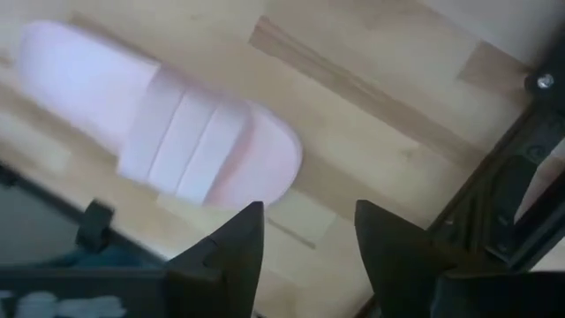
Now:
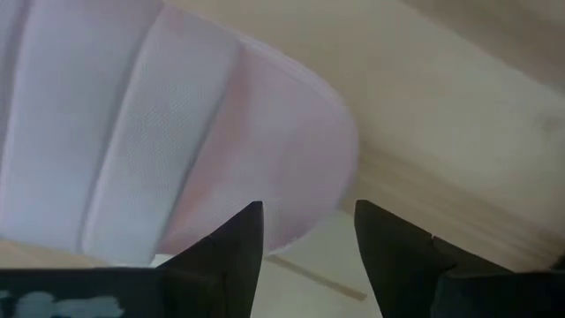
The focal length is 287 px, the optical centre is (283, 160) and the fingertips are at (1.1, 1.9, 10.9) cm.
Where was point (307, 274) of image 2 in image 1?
[278, 226]
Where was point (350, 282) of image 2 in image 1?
[304, 233]
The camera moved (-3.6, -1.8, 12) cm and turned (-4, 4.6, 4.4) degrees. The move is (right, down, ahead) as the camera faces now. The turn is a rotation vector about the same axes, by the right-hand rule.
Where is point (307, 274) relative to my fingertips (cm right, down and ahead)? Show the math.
Match in image 1: (278, 226)
Lens distortion: small
With the camera's turn undone = (278, 226) rotated by (4, -4.6, -4.4) degrees = (259, 206)
Disparity in y = 206 − 274 = -68 px
Pixels from centre = 206 − 160 = 46 px
Depth = (focal length × move down − pixels from centre × move ahead) / disparity = (287 × (-1.8) − 46 × 12) / (-68) = (-516.6 − 552) / (-68) = -1068.6 / (-68) = 15.7 cm
Right of the camera = (x − centre x) × depth / focal length = (307 − 283) × 15.7 / 287 = 1.3 cm
Down from the camera = (y − centre y) × depth / focal length = (274 − 160) × 15.7 / 287 = 6.2 cm
Offset = (right, down, depth) − fingertips = (1.3, 6.2, 15.7) − (1.1, 1.9, 10.9) = (0.2, 4.3, 4.8) cm
Would closing now pinch that exact spot? no
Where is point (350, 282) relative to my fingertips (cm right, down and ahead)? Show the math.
Match in image 1: (304, 233)
Lens distortion: small
With the camera's turn undone = (304, 233) rotated by (4, -4.6, -4.4) degrees = (285, 211)
Disparity in y = 211 − 282 = -71 px
Pixels from centre = 211 − 160 = 51 px
Depth = (focal length × move down − pixels from centre × move ahead) / disparity = (287 × (-1.8) − 51 × 12) / (-71) = (-516.6 − 612) / (-71) = -1128.6 / (-71) = 15.9 cm
Right of the camera = (x − centre x) × depth / focal length = (350 − 283) × 15.9 / 287 = 3.7 cm
Down from the camera = (y − centre y) × depth / focal length = (282 − 160) × 15.9 / 287 = 6.8 cm
Offset = (right, down, depth) − fingertips = (3.7, 6.8, 15.9) − (1.1, 1.9, 10.9) = (2.6, 4.9, 5.0) cm
Would closing now pinch that exact spot? no
